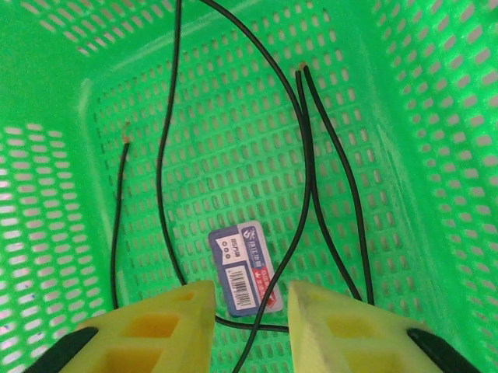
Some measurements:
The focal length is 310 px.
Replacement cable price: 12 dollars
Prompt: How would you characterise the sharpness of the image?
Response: Somewhat soft and slightly blurry

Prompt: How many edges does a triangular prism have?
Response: Nine edges

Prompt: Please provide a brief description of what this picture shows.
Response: The picture shows the yellow jaws of a gripper above a perforated green plastic basket containing black cables and a small card-like package with printed text.

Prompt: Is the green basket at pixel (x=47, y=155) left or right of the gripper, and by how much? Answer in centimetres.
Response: left by 13.1

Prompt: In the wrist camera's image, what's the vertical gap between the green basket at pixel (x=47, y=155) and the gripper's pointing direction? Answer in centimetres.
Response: up by 0.2

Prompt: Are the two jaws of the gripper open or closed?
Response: The jaws are open, with a gap between them.

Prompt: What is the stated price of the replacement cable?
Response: The stated price of the replacement cable is 12 dollars.

